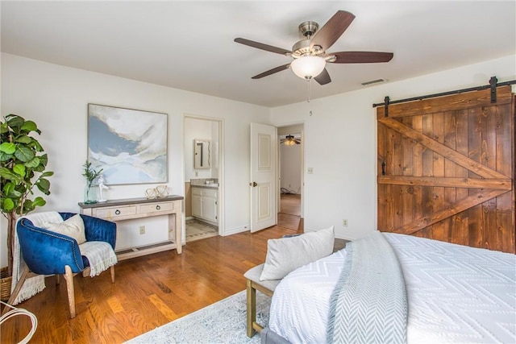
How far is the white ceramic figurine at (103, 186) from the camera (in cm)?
315.2
